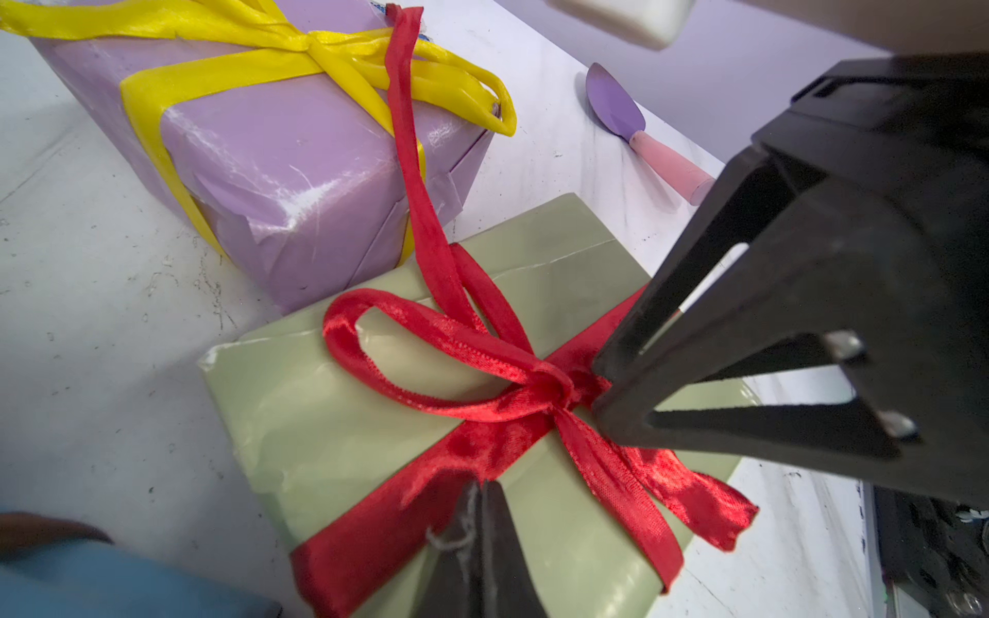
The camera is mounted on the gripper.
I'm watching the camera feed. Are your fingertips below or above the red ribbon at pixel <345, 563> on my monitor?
Above.
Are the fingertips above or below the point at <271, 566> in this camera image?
Above.
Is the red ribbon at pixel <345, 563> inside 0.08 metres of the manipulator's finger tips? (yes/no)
Yes.
